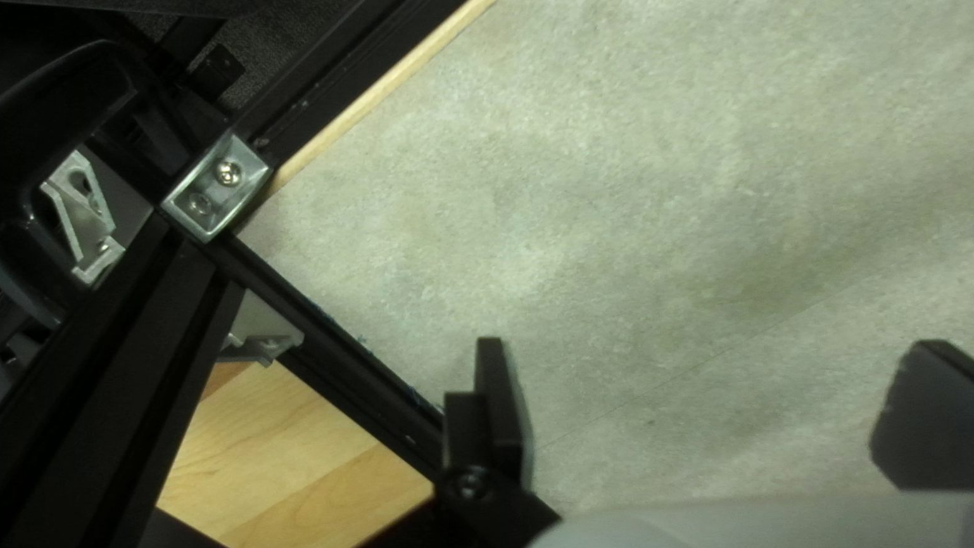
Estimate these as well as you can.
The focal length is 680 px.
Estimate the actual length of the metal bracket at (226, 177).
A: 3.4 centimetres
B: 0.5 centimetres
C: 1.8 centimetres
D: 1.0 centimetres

A

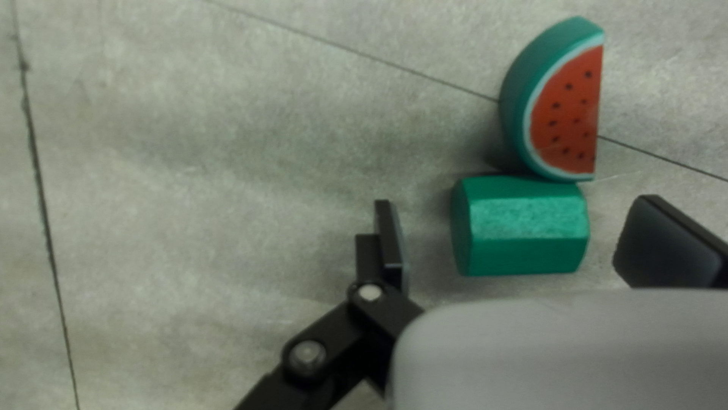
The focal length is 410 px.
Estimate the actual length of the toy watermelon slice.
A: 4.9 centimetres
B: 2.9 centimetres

A

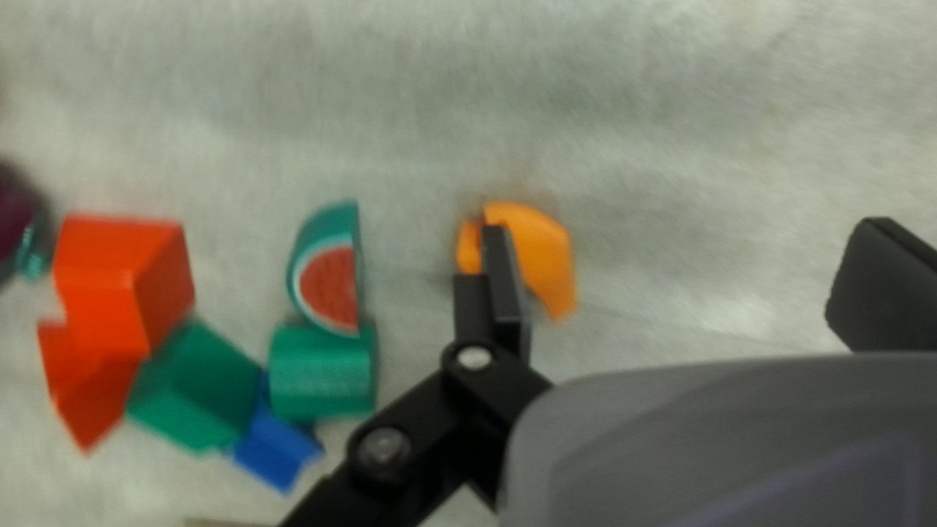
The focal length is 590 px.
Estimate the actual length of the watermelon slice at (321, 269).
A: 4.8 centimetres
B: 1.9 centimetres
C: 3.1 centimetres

A

